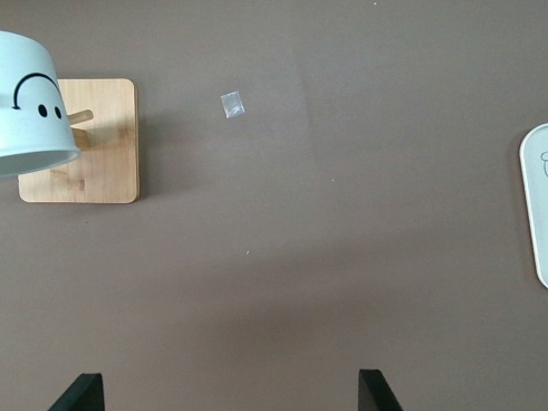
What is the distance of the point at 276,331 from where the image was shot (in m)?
0.58

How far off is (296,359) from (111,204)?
1.072 feet

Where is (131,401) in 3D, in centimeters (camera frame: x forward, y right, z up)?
(59.6, -20.3, -27.8)

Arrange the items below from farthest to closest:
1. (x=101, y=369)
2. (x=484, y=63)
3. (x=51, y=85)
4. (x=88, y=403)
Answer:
(x=101, y=369), (x=484, y=63), (x=51, y=85), (x=88, y=403)

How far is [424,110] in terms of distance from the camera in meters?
0.56

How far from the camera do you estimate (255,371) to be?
587mm

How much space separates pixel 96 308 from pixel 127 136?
0.24 metres

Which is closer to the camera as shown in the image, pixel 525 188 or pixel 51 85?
pixel 51 85

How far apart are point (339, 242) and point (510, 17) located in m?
0.35

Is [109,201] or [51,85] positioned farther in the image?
[109,201]

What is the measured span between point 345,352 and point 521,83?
412 mm

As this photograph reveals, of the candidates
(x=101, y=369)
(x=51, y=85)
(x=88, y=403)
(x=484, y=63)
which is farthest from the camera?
(x=101, y=369)

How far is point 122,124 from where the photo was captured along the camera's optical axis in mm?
561

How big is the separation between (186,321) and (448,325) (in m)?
0.35

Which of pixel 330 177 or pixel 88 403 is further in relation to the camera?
pixel 330 177

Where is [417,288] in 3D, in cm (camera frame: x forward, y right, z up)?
(57.3, 19.0, -11.0)

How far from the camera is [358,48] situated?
0.55 metres

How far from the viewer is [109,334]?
1.934 feet

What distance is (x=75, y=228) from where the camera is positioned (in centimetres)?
58.0

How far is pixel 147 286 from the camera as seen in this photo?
583 millimetres

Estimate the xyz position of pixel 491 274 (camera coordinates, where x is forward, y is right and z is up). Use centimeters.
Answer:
(56.9, 28.5, -9.0)

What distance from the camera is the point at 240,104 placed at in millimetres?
562
